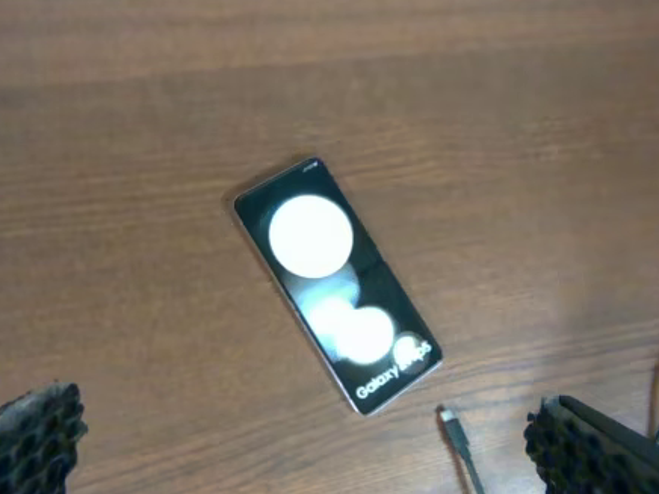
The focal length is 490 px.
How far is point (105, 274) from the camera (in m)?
0.306
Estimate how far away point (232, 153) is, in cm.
33.9
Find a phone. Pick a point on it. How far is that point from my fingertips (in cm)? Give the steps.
Where the fingertips would meet: at (312, 417), depth ≈ 9.5 cm
Phone: at (368, 331), depth ≈ 32.3 cm
Ahead = object depth - fingertip depth = 32.3 - 9.5 = 22.8 cm
Right of the fingertips ≈ 3.4 cm
Down from the fingertips ≈ 2.4 cm
Distance = √(ahead² + right² + down²) = √(22.8² + 3.4² + 2.4²) = 23.2 cm
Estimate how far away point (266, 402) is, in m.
0.308
